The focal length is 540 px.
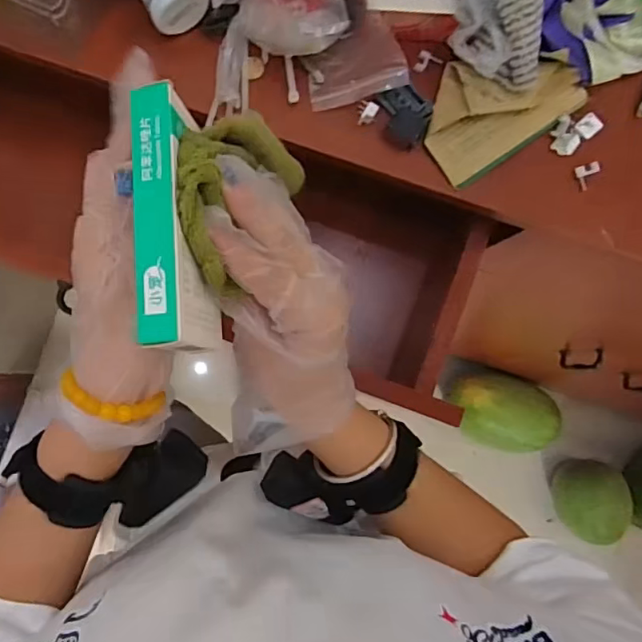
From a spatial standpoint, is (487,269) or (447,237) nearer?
(447,237)

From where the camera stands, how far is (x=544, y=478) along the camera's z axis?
63.06 inches

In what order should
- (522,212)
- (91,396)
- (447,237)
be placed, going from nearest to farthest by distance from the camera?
(91,396) < (522,212) < (447,237)

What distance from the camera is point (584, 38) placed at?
494mm

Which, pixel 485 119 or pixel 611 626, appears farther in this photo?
pixel 485 119

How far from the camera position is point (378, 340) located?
0.644 metres

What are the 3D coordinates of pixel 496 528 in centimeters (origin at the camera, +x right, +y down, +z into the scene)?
(11.5, 14.4, 39.7)

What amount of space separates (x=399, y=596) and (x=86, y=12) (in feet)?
1.665

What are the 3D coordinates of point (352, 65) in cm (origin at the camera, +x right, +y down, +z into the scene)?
(1.9, -21.2, 47.2)

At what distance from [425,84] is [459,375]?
1017 millimetres

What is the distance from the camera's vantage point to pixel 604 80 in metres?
0.500

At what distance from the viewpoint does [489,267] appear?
135.9 cm

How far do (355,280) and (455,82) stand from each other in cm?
22.3

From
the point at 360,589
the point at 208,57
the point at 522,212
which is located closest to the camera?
the point at 360,589

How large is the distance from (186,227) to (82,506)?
6.57 inches

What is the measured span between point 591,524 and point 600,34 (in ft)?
4.079

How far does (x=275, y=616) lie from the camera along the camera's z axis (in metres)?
0.254

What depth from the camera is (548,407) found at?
1.409m

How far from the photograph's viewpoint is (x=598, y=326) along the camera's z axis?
1.178 m

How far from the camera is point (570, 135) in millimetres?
507

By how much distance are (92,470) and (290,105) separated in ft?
1.144

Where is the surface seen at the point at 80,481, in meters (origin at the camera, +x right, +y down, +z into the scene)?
(-0.132, 0.088, 0.271)
